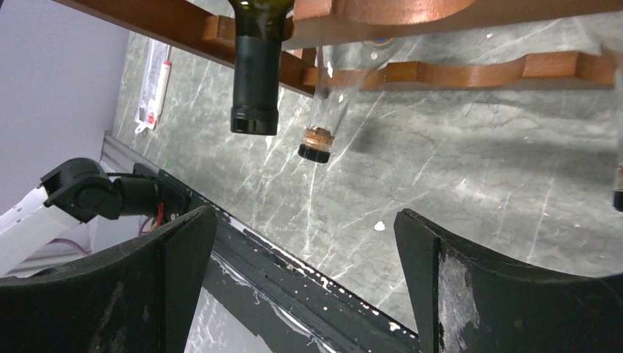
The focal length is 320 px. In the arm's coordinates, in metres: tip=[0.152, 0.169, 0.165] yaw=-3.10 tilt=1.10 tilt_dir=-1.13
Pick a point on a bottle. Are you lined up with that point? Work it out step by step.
Bottle: pixel (262, 55)
Going straight down, the gripper lands at: (423, 209)
Error right in the image ≈ -0.040 m
Error up in the image ≈ 0.093 m
Image right, in the arm's axes = (cos(yaw), sin(yaw)) = (cos(-3.10), sin(-3.10)) = (-0.999, -0.042)
Image up, in the arm's axes = (-sin(yaw), cos(yaw)) = (0.042, -0.999)
Move = error right * image right + error up * image up = -0.040 * (-0.999, -0.042) + 0.093 * (0.042, -0.999) = (0.044, -0.091) m
New position = tip + move = (0.152, 0.169) + (0.044, -0.091) = (0.196, 0.078) m
Length of the move = sqrt(0.044^2 + (-0.091)^2) = 0.101 m
Lined up (within 0.02 m)? 0.101 >= 0.02, so no
